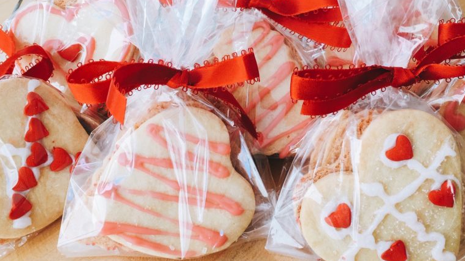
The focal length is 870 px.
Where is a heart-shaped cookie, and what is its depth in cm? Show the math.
Location: (173, 187)
Edge pixels: (97, 222), (230, 162)
Size in the image = √((230 - 97)² + (222 - 162)²) = 146 px
True size ≈ 7.2 cm
Distance = focal length × true size / size in the image = 870 × 7.2 / 146 = 42.9 cm
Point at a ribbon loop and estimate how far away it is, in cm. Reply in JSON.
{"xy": [379, 78], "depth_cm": 42.0}
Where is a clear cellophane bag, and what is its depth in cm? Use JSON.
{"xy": [390, 134], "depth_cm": 41.6}
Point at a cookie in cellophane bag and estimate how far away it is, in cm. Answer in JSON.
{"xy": [173, 129], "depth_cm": 43.3}
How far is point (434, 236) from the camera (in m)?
0.412
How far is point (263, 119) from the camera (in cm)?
46.5
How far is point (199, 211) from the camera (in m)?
0.428
